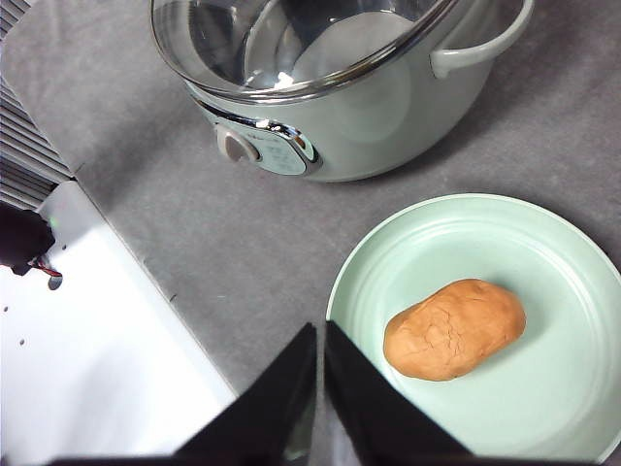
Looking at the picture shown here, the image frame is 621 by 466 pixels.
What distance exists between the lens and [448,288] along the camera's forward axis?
28.0 cm

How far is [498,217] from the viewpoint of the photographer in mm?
320

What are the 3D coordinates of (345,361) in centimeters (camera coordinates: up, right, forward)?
(-2.9, 0.6, 9.7)

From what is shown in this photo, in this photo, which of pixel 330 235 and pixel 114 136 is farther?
pixel 114 136

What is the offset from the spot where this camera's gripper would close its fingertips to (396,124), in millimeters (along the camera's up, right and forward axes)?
(104, 53, 179)

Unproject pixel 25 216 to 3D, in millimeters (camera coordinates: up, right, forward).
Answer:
(17, -311, 467)

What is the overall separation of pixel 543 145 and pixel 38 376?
0.507 metres

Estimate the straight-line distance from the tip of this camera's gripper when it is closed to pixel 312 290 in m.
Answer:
0.245

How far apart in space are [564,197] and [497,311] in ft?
0.394

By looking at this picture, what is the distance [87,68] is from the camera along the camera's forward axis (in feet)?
1.855

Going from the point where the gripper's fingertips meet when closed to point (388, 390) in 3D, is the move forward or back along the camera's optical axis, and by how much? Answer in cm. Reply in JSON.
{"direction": "back", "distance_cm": 3.9}

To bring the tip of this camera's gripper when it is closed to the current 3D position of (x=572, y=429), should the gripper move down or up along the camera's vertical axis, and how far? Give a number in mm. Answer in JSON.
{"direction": "down", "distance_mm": 94}

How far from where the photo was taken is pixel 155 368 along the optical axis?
1.287ft

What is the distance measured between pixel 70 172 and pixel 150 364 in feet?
0.893

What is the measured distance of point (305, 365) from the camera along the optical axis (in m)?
0.095

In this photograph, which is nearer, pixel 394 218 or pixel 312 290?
pixel 394 218

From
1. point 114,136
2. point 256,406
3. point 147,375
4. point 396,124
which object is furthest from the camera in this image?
point 114,136

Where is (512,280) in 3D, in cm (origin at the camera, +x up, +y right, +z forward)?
(-3.5, 13.9, 31.5)

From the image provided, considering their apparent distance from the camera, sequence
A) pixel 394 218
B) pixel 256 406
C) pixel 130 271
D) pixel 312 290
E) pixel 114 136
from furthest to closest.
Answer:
1. pixel 114 136
2. pixel 130 271
3. pixel 312 290
4. pixel 394 218
5. pixel 256 406

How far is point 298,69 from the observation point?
42.0 cm

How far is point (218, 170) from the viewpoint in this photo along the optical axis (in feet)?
1.447

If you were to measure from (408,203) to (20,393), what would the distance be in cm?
41.9

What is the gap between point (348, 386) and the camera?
86mm

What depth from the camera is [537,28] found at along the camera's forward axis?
375mm

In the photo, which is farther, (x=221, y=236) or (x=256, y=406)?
(x=221, y=236)

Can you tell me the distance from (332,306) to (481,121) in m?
0.197

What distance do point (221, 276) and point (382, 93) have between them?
0.725 ft
